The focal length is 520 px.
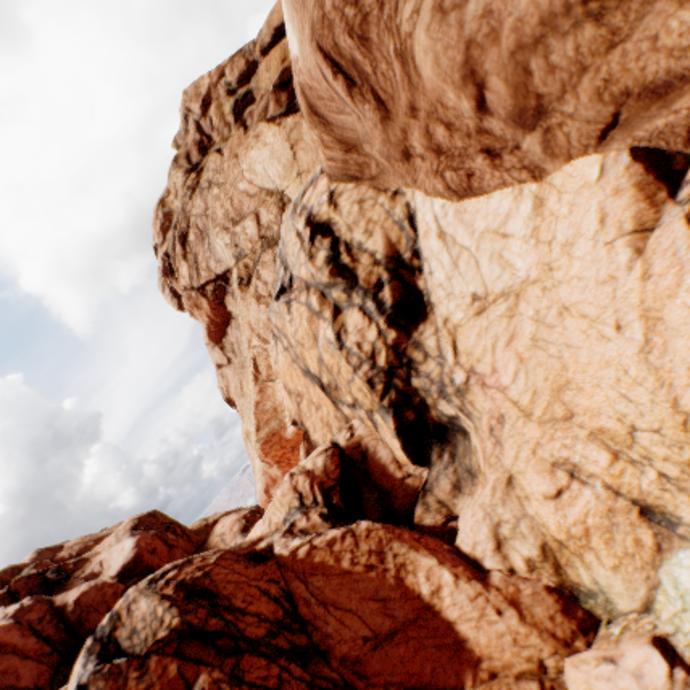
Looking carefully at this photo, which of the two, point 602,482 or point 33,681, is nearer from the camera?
point 602,482

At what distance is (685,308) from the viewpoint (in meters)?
7.36

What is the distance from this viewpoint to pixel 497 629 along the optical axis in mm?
7952

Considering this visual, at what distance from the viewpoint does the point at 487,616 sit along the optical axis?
8165 mm

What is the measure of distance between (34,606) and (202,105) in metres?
43.9

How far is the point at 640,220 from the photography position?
8.44m

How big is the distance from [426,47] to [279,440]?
808 inches

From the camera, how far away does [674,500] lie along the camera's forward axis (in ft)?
23.5

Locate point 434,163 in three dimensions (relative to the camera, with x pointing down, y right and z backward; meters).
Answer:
(-3.73, 1.79, -11.72)

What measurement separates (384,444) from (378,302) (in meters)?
3.66

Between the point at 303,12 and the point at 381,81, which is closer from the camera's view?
the point at 381,81

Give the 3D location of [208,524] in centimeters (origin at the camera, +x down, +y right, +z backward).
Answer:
(2312, -1756, -6225)

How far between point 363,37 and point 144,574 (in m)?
50.3

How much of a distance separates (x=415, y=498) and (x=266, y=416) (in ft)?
53.9

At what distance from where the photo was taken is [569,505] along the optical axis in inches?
333

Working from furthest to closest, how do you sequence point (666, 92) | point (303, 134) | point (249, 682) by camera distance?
point (303, 134)
point (666, 92)
point (249, 682)

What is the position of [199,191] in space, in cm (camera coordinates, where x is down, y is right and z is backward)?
(-949, -934, -3290)

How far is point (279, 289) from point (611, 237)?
11.1 metres

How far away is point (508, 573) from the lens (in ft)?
29.2

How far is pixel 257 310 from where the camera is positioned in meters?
27.8

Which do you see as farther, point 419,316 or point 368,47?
point 419,316

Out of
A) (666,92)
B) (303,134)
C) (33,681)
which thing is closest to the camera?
(666,92)

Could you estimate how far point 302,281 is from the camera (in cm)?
1547
